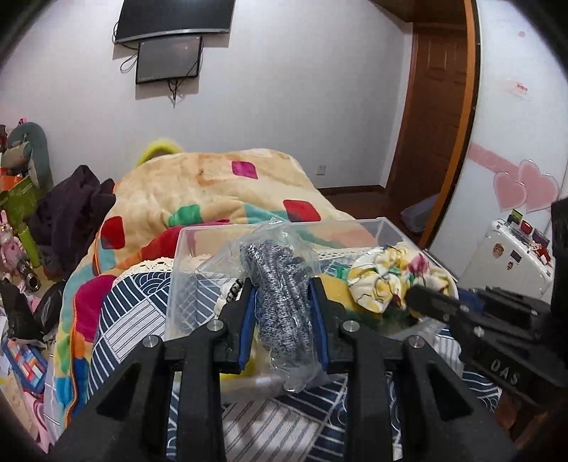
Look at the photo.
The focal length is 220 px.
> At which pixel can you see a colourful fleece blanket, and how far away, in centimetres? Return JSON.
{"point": [220, 188], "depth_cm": 57}
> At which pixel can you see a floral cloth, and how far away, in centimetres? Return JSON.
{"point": [393, 277], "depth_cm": 13}
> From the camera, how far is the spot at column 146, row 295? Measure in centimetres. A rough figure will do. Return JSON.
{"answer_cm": 21}
